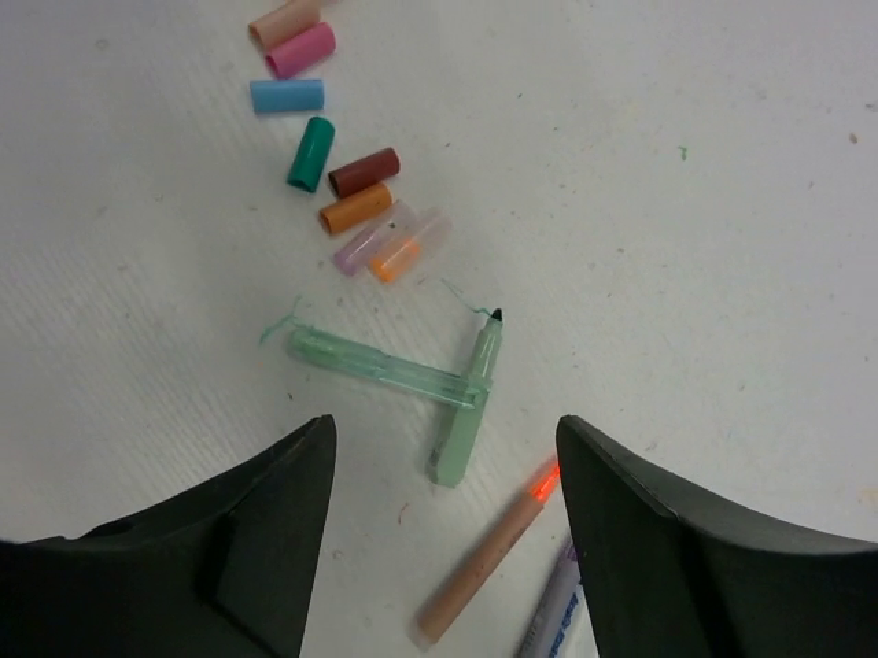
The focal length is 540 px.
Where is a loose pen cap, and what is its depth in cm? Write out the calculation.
Pixel: (356, 209)
Edge pixels: (322, 225), (389, 193)
Apparent size = √((389 - 322)² + (225 - 193)²) = 74 px
Real size ≈ 3.2 cm
Distance from the camera = focal length × real size / apparent size = 540 × 3.2 / 74 = 23.4 cm
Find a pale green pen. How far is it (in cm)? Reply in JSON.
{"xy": [471, 398], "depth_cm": 24.8}
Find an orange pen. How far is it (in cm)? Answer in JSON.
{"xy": [480, 562], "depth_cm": 24.0}
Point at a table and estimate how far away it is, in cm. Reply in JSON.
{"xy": [714, 206], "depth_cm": 29.2}
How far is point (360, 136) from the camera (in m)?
0.242
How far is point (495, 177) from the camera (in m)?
0.258
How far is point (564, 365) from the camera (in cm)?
26.2
